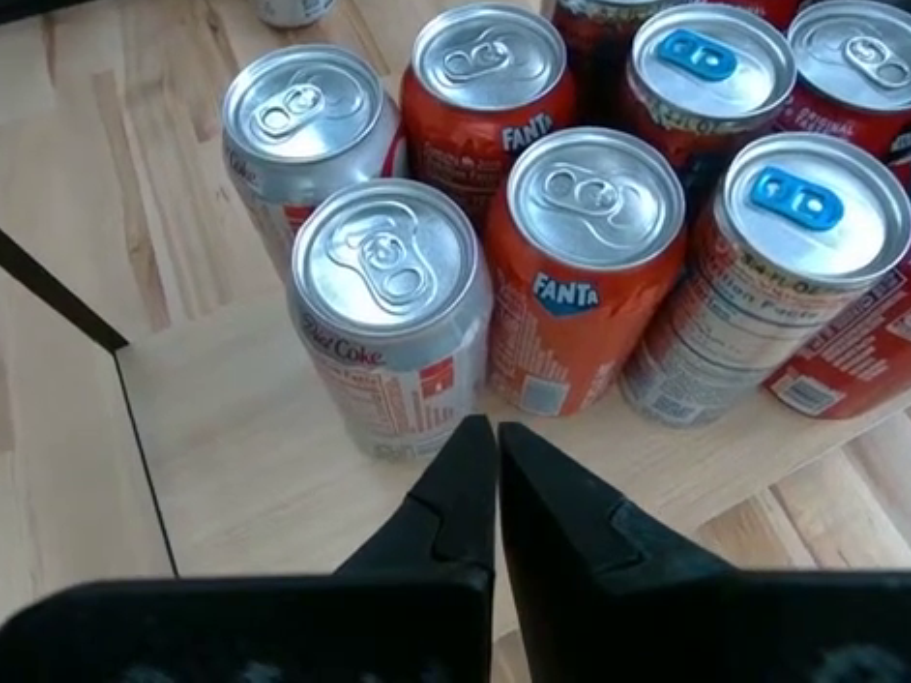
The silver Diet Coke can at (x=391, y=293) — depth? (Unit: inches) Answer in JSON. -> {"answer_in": 6.9}
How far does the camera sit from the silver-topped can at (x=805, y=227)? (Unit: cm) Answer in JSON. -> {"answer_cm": 17.4}
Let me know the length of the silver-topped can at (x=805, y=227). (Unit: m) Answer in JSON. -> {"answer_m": 0.125}
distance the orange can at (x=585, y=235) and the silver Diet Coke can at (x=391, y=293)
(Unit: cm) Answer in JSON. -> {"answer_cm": 6.0}
